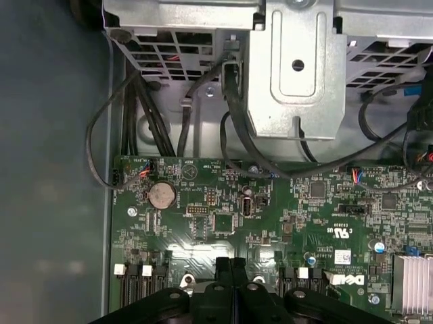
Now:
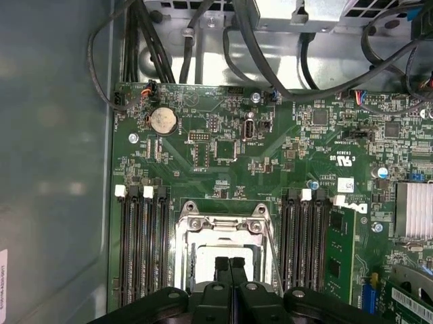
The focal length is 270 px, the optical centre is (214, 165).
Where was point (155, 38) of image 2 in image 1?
[153, 108]
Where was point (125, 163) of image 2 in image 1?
[124, 236]
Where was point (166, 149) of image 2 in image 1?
[165, 222]
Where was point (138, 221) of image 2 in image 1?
[137, 294]
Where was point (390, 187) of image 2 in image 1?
[386, 258]
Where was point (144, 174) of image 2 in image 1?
[143, 247]
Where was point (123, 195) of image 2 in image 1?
[122, 273]
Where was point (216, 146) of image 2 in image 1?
[214, 220]
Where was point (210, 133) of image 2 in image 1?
[208, 207]
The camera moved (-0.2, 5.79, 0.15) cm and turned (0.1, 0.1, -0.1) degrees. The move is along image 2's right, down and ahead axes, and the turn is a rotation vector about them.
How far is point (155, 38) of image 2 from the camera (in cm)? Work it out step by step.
Match in image 1: (153, 108)
Lens distortion: small
Corrected for the turn = (153, 108) rotated by (-0.1, -0.1, 0.1) degrees = (153, 108)
Shift in y = 108 - 38 = 70 px
Pixels from centre = 108 - 165 = -57 px
Depth = (focal length * move down - pixels from centre * move ahead) / shift = (270 * 5.79 - (-57) * 0.15) / 70 = (1563.3 - (-8.55)) / 70 = 1571.85 / 70 = 22.5 cm
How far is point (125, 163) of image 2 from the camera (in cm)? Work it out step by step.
Match in image 1: (124, 236)
Lens distortion: small
Corrected for the turn = (124, 236) rotated by (-0.1, -0.1, 0.1) degrees = (123, 236)
Shift in y = 236 - 163 = 73 px
Pixels from centre = 236 - 165 = 71 px
Depth = (focal length * move down - pixels from centre * move ahead) / shift = (270 * 5.79 - 71 * 0.15) / 73 = (1563.3 - 10.65) / 73 = 1552.65 / 73 = 21.3 cm
